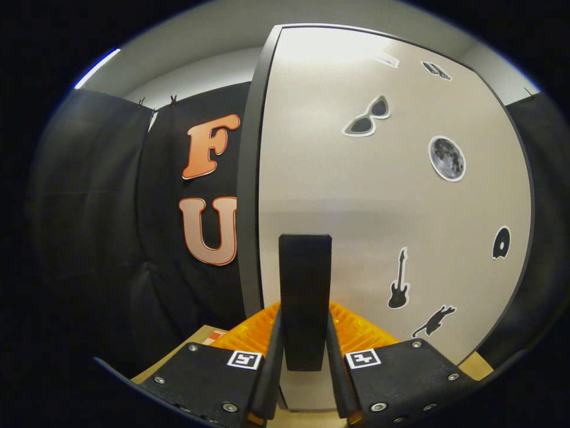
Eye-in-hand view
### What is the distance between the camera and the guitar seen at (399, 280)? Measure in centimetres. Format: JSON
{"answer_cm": 12.9}

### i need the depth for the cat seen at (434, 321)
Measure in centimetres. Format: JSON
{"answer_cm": 11.8}

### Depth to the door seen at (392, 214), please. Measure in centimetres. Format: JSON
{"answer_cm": 13.1}

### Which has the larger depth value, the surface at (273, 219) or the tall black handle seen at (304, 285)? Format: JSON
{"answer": "surface at (273, 219)"}

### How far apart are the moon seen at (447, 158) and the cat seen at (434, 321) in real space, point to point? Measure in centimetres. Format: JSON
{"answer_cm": 17.9}

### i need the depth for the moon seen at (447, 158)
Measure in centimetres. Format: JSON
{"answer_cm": 11.7}

